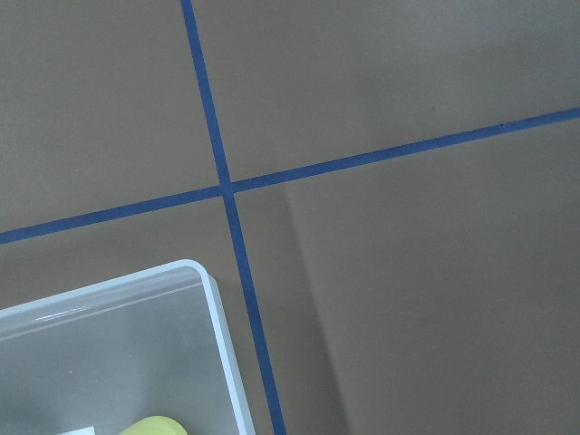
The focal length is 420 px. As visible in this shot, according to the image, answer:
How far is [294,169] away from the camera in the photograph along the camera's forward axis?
1.260 ft

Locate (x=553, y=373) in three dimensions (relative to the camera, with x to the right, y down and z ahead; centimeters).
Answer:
(23.5, 13.8, 37.5)

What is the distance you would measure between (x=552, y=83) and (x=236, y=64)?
0.304m

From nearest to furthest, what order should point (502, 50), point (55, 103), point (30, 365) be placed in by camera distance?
point (30, 365)
point (55, 103)
point (502, 50)

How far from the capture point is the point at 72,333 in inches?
14.15

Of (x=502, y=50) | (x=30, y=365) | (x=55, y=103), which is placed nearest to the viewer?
(x=30, y=365)

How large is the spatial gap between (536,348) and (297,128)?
0.959 ft

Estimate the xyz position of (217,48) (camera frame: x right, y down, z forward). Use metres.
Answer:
(-0.068, -0.160, 0.393)

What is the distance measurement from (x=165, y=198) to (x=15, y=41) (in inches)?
7.95

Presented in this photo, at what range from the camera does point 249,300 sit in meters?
0.370

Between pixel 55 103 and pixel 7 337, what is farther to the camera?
pixel 55 103

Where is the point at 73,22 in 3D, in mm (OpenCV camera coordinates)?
(-201, -183, 389)

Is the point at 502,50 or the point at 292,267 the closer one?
the point at 292,267

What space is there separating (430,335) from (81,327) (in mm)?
303

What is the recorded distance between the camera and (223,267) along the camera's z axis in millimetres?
372

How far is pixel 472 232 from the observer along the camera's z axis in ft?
1.264

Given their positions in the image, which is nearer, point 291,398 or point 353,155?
point 291,398

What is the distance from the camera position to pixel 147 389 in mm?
357

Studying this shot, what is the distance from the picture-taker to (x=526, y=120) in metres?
0.399

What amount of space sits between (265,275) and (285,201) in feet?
0.226

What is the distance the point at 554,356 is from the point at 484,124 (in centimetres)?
22.0

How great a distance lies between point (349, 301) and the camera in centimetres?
37.3

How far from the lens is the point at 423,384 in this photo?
36.8 centimetres
